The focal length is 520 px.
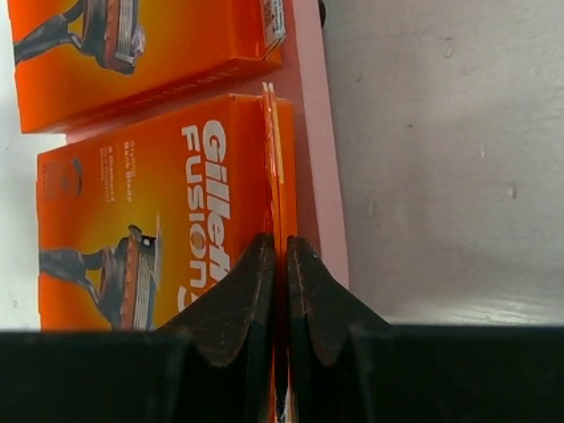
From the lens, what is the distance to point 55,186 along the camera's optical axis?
0.819 ft

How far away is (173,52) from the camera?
0.188m

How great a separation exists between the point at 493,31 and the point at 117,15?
0.146m

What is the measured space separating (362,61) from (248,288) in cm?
12.3

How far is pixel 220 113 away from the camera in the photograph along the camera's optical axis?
150 millimetres

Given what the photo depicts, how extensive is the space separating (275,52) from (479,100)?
7.0 cm

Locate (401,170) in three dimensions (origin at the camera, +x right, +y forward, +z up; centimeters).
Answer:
(4.4, 19.0, 1.5)

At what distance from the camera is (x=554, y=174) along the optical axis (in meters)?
0.156

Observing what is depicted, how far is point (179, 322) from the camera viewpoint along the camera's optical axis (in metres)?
0.086

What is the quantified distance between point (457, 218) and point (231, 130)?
0.276 feet

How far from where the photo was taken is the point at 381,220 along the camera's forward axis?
19.8 cm

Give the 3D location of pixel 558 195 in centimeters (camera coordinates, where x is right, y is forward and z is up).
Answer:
(8.3, 15.6, 0.5)

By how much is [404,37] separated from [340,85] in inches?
1.24

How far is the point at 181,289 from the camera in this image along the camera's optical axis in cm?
17.3

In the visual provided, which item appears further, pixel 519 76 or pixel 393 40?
pixel 393 40

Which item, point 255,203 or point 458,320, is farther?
point 458,320

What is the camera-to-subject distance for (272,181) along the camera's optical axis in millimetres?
144

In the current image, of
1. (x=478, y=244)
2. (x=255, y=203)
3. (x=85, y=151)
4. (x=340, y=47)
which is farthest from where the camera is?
(x=85, y=151)

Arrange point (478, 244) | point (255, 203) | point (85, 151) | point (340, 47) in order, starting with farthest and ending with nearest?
1. point (85, 151)
2. point (340, 47)
3. point (478, 244)
4. point (255, 203)

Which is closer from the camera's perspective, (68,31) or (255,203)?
(255,203)

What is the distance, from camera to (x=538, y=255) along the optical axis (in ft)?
0.533

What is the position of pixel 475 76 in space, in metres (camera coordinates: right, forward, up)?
(0.064, 0.168, 0.044)

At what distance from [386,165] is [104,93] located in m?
0.123
